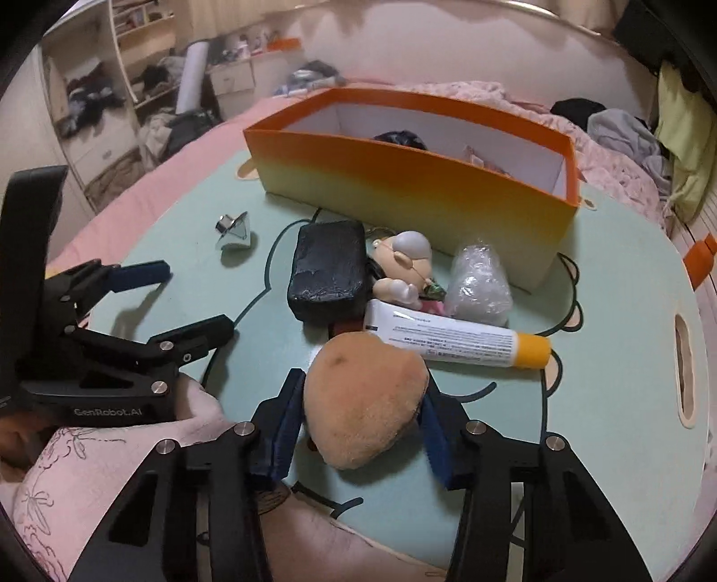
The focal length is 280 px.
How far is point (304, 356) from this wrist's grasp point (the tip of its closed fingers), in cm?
3.3

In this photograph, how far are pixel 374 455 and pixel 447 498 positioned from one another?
4.5 centimetres

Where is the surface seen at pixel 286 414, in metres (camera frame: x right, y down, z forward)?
(-0.024, 0.037, 0.085)

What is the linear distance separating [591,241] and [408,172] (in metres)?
0.174

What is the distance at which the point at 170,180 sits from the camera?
0.653 m

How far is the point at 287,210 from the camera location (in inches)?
8.41

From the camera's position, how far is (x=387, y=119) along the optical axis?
231mm

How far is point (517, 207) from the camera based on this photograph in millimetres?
110

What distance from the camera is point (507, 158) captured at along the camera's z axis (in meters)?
0.190

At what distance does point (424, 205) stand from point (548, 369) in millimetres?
115

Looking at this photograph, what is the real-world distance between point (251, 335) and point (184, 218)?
18.3cm

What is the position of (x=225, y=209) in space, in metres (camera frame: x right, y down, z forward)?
(-0.128, -0.092, 0.231)

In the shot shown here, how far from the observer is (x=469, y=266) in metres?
0.127

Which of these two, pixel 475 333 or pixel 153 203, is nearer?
pixel 475 333

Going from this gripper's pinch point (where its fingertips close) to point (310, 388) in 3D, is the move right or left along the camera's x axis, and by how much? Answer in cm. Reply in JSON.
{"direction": "left", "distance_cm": 2.0}

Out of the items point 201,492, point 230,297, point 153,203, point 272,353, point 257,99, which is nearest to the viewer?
point 201,492

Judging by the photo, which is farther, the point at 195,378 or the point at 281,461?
the point at 195,378

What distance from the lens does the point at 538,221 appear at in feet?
0.353

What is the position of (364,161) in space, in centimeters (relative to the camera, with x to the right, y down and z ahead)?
(0.3, -8.3, 14.4)

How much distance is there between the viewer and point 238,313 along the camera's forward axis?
160 mm

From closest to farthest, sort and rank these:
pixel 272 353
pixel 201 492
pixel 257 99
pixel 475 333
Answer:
1. pixel 201 492
2. pixel 475 333
3. pixel 272 353
4. pixel 257 99

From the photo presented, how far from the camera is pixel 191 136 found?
1223mm

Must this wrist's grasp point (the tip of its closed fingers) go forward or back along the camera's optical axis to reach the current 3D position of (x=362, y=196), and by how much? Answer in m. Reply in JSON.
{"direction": "forward", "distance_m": 0.040}

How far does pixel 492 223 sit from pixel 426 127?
0.502 ft

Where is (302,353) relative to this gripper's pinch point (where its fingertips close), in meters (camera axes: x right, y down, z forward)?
(-0.031, -0.011, 0.012)

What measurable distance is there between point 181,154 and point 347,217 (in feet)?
3.484

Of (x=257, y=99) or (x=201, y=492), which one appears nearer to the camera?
(x=201, y=492)
